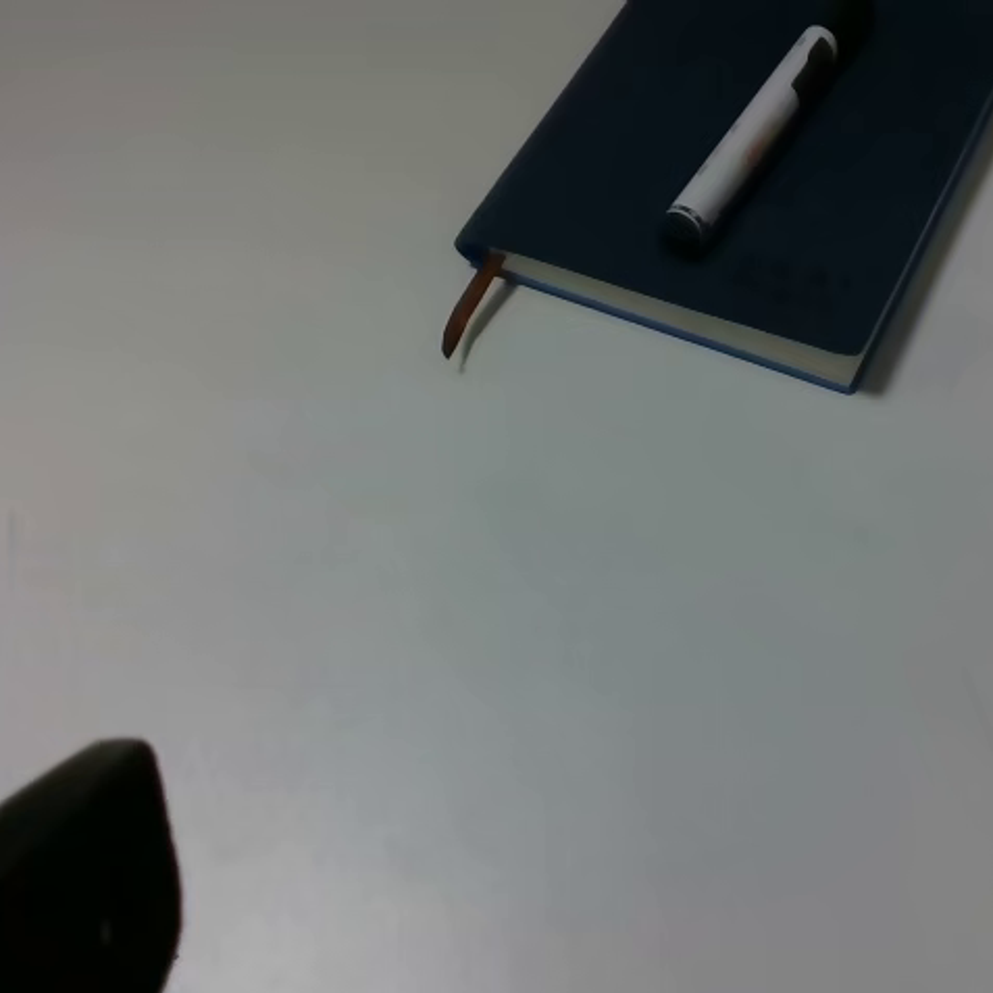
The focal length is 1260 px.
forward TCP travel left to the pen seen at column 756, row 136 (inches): 14
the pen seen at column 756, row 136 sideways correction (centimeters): right: 4
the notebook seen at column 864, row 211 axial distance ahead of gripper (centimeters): 34
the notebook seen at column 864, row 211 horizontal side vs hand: right
